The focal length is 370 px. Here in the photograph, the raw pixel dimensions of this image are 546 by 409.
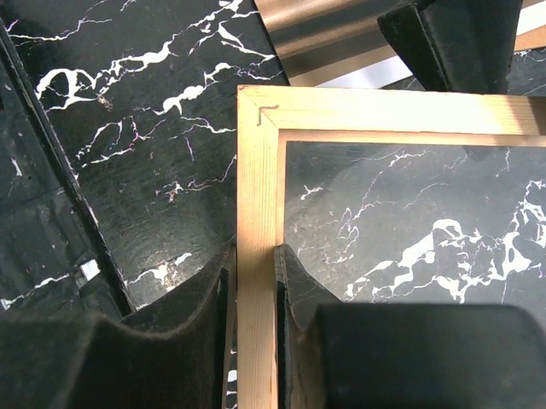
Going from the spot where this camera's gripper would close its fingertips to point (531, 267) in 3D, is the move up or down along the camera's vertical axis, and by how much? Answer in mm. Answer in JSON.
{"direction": "down", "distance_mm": 25}

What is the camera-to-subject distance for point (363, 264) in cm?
24.4

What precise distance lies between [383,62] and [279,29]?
0.244 feet

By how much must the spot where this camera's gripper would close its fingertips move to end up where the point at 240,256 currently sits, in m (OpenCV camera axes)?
(-0.005, 0.001, -0.007)

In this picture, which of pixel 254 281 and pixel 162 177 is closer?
pixel 254 281

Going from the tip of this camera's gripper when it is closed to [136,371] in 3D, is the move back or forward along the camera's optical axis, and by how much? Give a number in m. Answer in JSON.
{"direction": "back", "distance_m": 0.102}

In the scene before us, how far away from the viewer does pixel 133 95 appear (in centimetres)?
24.1

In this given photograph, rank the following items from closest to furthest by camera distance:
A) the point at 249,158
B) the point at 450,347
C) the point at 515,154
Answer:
the point at 450,347
the point at 249,158
the point at 515,154

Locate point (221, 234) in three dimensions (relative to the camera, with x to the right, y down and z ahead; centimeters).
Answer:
(-3.3, 1.9, 23.8)

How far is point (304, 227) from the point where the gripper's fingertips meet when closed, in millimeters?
98

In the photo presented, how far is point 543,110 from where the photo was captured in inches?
5.73

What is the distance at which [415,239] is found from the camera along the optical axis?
0.816ft

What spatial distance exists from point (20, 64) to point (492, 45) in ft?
0.887

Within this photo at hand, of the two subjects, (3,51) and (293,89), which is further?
(3,51)

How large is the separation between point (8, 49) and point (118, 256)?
0.151 m

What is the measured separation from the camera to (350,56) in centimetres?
25.1

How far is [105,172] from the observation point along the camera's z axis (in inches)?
9.26

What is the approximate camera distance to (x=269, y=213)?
0.144 meters

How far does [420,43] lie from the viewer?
6.05 inches

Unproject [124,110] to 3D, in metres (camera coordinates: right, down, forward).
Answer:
(-0.096, -0.061, 0.240)

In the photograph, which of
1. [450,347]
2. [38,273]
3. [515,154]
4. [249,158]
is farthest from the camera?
[515,154]

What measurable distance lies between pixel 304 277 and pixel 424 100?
98 mm

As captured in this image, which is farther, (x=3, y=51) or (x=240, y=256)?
(x=3, y=51)

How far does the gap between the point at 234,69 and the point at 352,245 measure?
14.2cm

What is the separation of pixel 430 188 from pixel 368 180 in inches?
1.72

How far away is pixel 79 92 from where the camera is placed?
238mm

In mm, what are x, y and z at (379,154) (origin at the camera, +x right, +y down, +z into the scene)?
(72, -34, 251)
